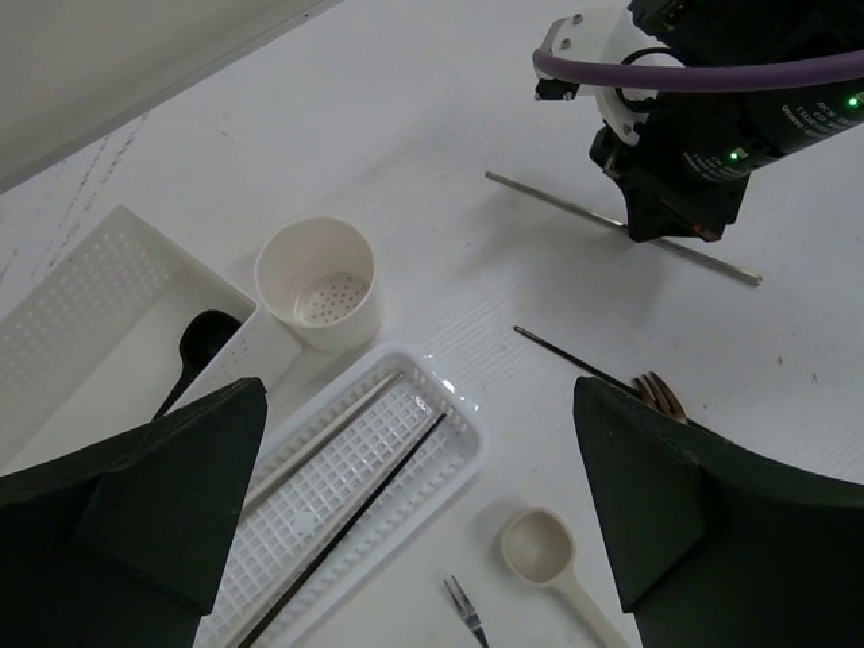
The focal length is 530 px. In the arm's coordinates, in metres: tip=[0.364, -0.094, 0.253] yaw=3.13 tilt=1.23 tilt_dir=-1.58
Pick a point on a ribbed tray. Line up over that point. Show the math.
Ribbed tray: pixel (405, 493)
Spot straight below the gripper: (435, 464)
Gap right in the image ≈ -0.021 m
Gap up in the image ≈ -0.019 m
Image right, in the arm's axes = (cos(yaw), sin(yaw)) = (cos(3.13), sin(3.13)) = (-1.000, 0.012)
Image up, in the arm's axes = (-sin(yaw), cos(yaw)) = (-0.012, -1.000)
Move = gap right · image right + gap up · image up = -0.021 · (-1.000, 0.012) + (-0.019) · (-0.012, -1.000) = (0.021, 0.019) m
Target = tip + move = (0.364, -0.094) + (0.021, 0.019) = (0.385, -0.075) m
Distance to move = √(0.021² + 0.019²) = 0.028 m
Lined up already (within 0.02 m)? 0.028 ≥ 0.02, so no
